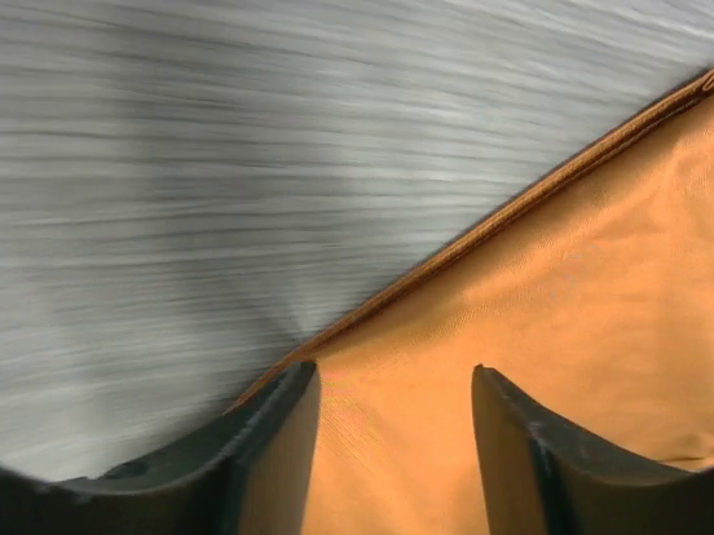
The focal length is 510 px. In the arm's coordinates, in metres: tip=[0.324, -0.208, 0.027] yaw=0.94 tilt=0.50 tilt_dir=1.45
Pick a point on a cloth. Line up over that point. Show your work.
Cloth: at (594, 287)
Where the gripper would land: (374, 347)
Offset right in the image ≈ 0.090 m
Offset up in the image ≈ -0.003 m
Image right, in the arm's axes = (cos(yaw), sin(yaw)) = (cos(0.94), sin(0.94)) = (0.590, 0.808)
Image up, in the arm's axes = (-sin(yaw), cos(yaw)) = (-0.808, 0.590)
Move = offset right * image right + offset up * image up = 0.090 * (0.590, 0.808) + (-0.003) * (-0.808, 0.590) = (0.056, 0.071) m
New position = tip + move = (0.324, -0.208) + (0.056, 0.071) = (0.380, -0.137) m
Length of the move = sqrt(0.056^2 + 0.071^2) = 0.090 m
Lined up to begin with (within 0.02 m)? 0.090 >= 0.02, so no
